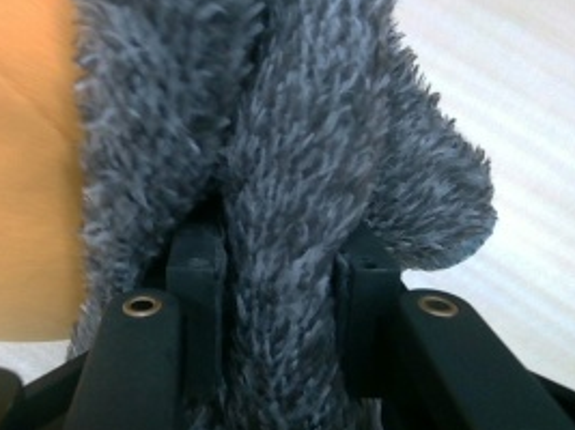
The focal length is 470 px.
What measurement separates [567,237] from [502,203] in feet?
0.088

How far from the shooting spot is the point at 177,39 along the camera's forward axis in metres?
0.072

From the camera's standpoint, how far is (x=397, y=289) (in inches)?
3.04

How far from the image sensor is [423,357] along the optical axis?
0.064m

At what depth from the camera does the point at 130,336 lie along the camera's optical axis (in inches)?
2.43

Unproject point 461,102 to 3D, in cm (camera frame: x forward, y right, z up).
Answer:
(19.7, 6.9, 4.6)

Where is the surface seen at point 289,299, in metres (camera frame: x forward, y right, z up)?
(0.077, 0.000, -0.014)

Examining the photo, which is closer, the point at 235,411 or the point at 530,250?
the point at 235,411

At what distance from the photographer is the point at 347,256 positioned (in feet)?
0.259

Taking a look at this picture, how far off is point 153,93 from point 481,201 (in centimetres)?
7.4

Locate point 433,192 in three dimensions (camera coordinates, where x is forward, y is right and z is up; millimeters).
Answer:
(104, 30, 5)

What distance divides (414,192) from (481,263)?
9.1cm

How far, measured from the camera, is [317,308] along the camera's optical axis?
7.8 cm

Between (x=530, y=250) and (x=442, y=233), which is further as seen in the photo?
(x=530, y=250)

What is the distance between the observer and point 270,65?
7.5 centimetres

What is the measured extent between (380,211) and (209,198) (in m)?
0.039

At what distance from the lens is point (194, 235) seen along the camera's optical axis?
0.081 metres

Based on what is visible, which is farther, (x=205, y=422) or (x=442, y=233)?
(x=442, y=233)

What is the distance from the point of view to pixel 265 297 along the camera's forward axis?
77 mm

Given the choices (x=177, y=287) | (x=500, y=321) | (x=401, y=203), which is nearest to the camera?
(x=177, y=287)

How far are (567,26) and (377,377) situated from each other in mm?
207

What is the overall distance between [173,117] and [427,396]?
0.055 meters

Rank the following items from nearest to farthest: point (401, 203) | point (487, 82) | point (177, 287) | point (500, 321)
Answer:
point (177, 287), point (401, 203), point (500, 321), point (487, 82)
